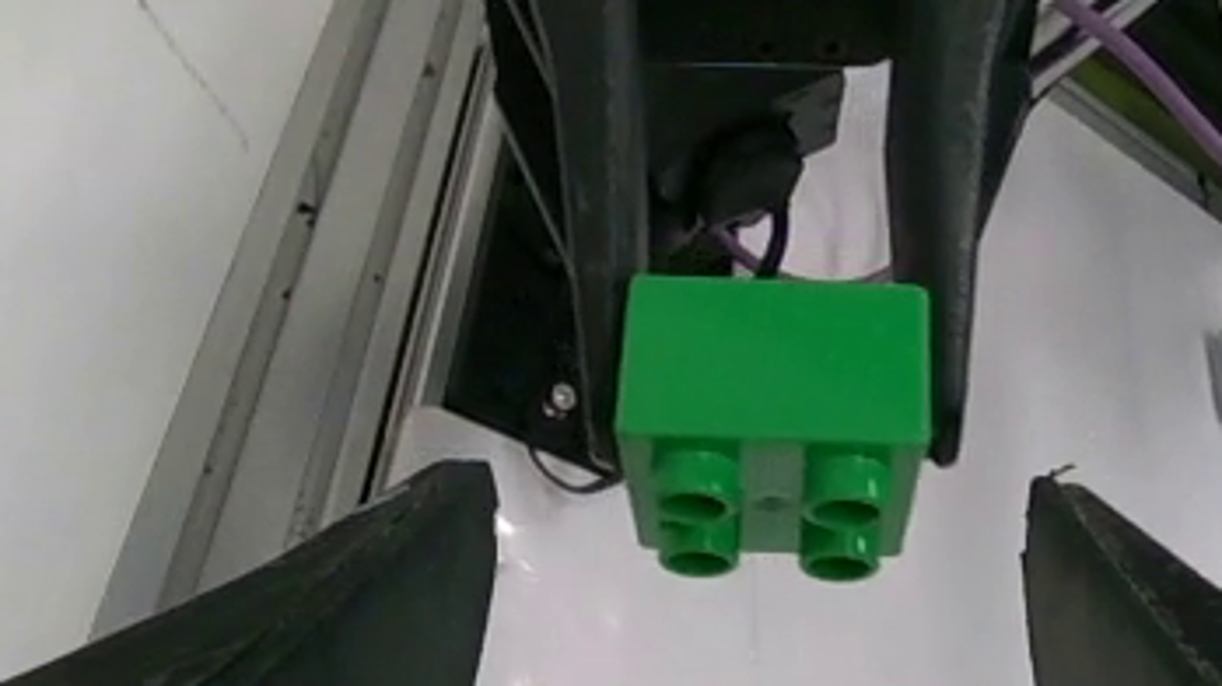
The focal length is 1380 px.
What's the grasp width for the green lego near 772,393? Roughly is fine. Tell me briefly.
The estimated width of the green lego near 772,393 is 3 centimetres.
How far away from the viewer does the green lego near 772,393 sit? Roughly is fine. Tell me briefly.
The green lego near 772,393 lies at roughly 14 centimetres from the camera.
